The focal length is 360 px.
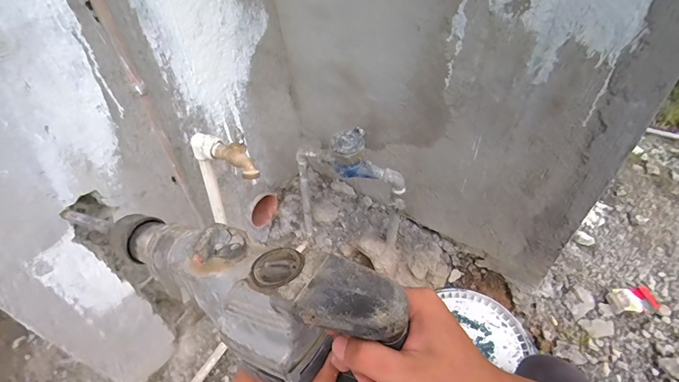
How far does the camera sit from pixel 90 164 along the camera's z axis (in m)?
0.551

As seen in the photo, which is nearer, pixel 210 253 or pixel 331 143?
pixel 210 253

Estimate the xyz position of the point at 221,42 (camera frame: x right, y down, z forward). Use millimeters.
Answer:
(-228, -286, 686)

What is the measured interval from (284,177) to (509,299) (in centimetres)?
68.1

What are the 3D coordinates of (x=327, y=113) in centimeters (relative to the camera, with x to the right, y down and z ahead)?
(-3.2, -19.7, 91.1)

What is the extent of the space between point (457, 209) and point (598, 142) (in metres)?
0.326

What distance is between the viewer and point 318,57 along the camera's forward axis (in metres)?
0.811

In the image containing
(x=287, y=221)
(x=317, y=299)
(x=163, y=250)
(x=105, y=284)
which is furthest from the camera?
(x=287, y=221)

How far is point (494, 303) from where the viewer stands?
0.879 meters

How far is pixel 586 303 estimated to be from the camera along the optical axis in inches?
34.60

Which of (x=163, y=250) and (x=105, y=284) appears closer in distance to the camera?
(x=163, y=250)

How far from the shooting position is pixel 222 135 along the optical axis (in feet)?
2.543

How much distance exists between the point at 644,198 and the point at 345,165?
0.988 m

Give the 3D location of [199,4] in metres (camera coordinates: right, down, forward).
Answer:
(-0.243, -0.322, 0.616)

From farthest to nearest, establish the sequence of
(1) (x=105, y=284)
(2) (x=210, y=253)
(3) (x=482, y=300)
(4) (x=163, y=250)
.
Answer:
(3) (x=482, y=300) > (1) (x=105, y=284) > (4) (x=163, y=250) > (2) (x=210, y=253)

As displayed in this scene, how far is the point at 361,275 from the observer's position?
26.7 cm

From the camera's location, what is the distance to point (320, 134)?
0.986m

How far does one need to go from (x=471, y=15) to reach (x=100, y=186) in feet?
2.177

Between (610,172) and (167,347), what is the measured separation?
1022mm

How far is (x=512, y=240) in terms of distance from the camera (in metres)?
0.823

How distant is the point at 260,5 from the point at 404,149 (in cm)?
44.0

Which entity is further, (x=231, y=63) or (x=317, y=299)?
(x=231, y=63)

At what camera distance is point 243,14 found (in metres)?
0.710
